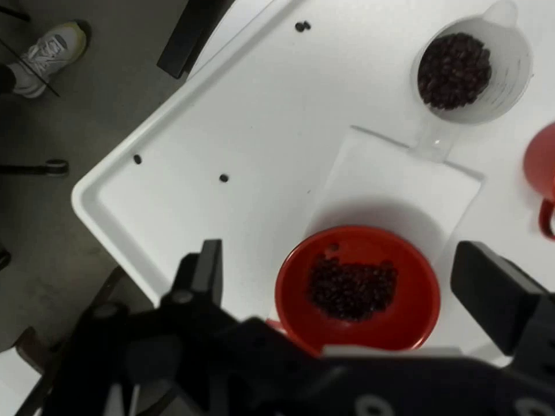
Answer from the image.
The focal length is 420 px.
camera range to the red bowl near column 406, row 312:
47.7 cm
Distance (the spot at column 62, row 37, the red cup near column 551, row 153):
117.0 cm
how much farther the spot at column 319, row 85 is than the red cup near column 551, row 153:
5.8 cm
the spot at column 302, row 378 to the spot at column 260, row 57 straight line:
40.8 cm
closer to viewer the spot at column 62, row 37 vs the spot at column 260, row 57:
the spot at column 260, row 57
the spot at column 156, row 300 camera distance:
52.4 cm
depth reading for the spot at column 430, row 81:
40.9 cm
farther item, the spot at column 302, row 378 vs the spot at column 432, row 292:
the spot at column 432, row 292
